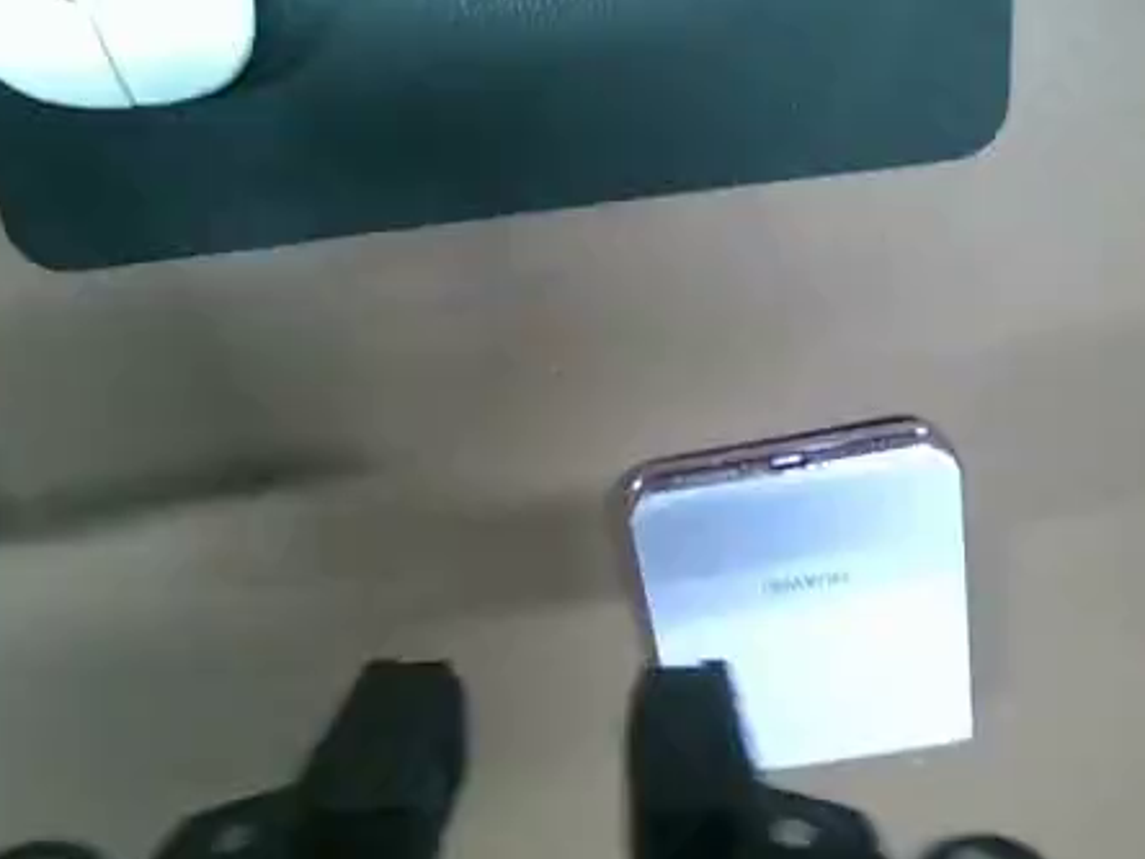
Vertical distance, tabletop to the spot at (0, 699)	0.000 meters.
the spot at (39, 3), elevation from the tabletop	0.020 meters.
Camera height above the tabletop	0.207 meters.
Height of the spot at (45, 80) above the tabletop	0.016 meters.
